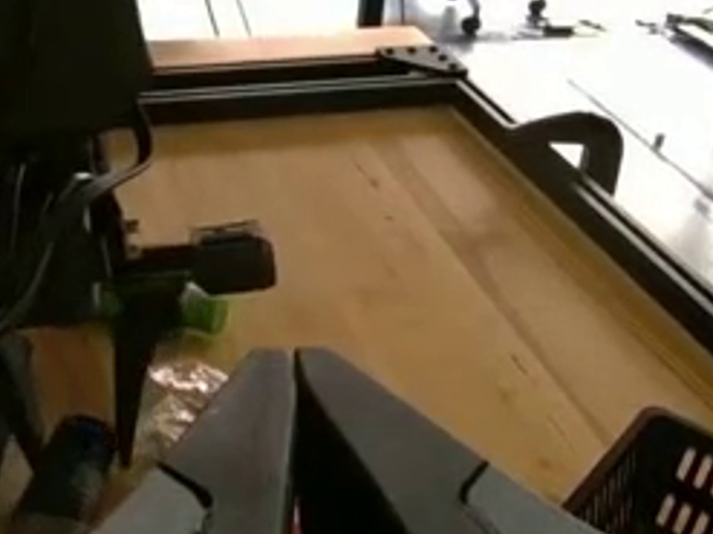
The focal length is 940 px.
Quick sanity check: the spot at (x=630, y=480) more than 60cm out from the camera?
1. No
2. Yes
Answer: 1.
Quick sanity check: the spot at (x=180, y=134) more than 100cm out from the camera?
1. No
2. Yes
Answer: 1.
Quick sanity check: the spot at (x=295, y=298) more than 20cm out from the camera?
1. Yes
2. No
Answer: 1.
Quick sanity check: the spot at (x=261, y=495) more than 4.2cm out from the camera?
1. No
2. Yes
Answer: 2.
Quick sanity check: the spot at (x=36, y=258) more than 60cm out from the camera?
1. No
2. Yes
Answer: 1.
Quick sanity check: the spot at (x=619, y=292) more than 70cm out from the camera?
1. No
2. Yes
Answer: 1.
